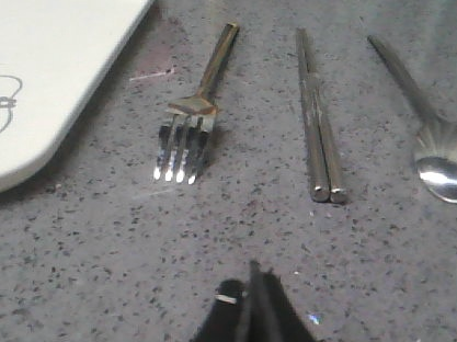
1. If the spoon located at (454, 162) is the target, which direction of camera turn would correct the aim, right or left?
right
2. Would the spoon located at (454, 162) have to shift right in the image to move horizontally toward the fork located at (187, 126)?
no
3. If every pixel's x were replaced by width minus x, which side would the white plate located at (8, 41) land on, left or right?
right
